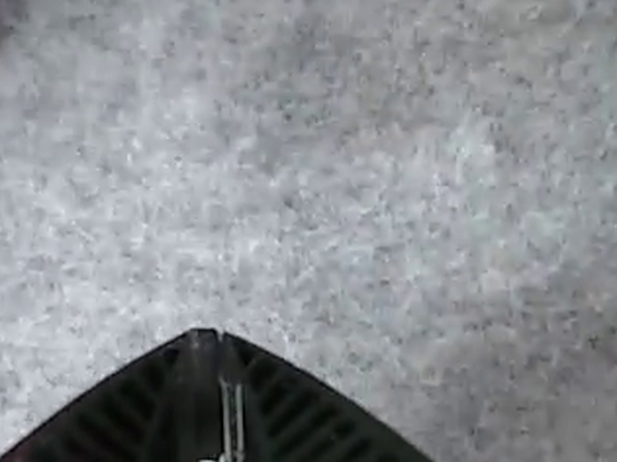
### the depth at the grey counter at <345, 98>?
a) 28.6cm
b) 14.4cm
b

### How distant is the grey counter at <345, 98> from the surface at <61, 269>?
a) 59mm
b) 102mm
a

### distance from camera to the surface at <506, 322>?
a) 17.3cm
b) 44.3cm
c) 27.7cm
a

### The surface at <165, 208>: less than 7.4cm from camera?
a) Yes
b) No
b

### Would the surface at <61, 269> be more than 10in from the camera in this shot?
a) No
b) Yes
a

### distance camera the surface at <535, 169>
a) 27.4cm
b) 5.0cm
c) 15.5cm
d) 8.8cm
c

